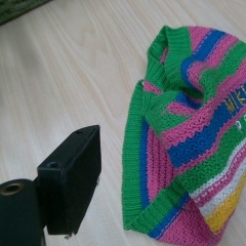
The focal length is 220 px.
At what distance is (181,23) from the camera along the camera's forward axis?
0.850 ft

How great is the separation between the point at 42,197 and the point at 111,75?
20.4 cm

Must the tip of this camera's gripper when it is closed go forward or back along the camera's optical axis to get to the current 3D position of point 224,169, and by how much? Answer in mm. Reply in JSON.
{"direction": "forward", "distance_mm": 36}

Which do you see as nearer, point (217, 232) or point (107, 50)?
point (217, 232)

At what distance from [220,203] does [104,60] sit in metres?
0.20

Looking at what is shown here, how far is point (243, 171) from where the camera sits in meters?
0.16

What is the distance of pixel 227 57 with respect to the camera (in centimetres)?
20.0

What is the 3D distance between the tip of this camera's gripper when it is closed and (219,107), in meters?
0.07

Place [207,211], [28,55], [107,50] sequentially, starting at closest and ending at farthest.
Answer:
[207,211]
[107,50]
[28,55]

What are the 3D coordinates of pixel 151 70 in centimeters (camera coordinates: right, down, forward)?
(2.8, -5.2, 21.7)

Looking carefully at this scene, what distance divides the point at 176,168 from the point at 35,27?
286mm

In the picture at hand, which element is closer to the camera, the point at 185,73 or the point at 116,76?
the point at 185,73

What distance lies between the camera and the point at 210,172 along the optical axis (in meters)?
0.15

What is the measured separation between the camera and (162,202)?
0.597 ft

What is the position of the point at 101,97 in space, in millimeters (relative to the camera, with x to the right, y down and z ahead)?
(-23, -28, 251)

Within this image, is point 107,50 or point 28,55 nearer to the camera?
point 107,50

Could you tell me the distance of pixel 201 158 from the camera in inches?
5.71

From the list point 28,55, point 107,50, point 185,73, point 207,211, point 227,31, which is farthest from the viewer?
point 28,55

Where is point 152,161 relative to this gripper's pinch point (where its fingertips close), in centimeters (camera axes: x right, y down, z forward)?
(0.4, 2.9, 9.5)

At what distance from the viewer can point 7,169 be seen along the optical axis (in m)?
0.25

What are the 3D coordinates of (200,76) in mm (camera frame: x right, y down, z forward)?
(56, -33, 153)

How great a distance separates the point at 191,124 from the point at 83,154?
86mm

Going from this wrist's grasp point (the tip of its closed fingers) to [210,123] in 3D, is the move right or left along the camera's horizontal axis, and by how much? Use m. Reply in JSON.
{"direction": "right", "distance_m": 0.036}

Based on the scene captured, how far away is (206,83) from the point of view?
147mm

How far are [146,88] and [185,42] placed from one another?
0.06 metres

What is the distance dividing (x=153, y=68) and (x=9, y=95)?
0.18 metres

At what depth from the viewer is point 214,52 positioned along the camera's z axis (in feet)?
0.68
